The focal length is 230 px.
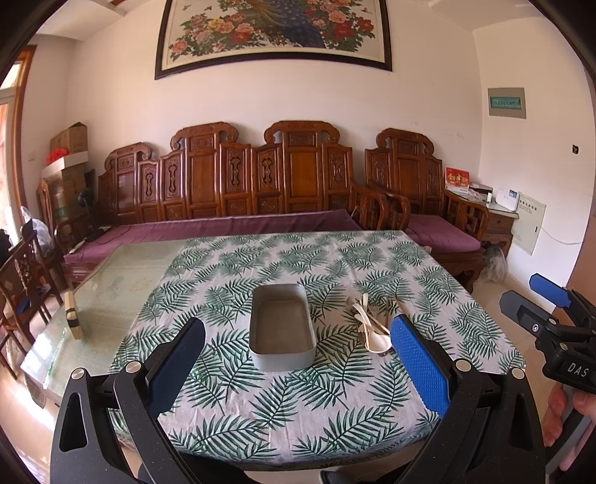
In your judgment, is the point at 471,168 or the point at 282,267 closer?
the point at 282,267

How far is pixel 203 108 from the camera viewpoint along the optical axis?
1.312m

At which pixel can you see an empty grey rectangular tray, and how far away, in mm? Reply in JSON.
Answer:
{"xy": [281, 328], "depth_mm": 487}

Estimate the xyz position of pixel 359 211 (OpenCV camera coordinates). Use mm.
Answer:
(387, -262, 1383)

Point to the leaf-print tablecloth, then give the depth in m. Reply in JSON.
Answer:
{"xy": [298, 401], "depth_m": 0.330}

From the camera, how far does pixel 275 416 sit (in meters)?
0.304

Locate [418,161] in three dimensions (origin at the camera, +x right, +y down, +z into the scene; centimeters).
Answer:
(94.1, -71.8, 150.6)

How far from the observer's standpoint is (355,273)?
68.8 centimetres

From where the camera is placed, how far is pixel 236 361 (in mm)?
403

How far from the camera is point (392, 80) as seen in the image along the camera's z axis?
1.278 metres

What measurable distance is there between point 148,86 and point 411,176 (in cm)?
219.8

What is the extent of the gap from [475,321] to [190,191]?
1726 mm

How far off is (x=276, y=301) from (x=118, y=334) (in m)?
0.434

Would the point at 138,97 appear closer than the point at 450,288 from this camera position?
No

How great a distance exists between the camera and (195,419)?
0.913 feet

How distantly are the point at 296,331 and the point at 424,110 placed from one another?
1.910 metres

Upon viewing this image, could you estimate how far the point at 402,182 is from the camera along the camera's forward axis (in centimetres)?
154.8

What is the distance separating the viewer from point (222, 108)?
4.365 feet

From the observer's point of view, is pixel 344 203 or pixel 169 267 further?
pixel 344 203

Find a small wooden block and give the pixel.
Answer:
(73, 317)
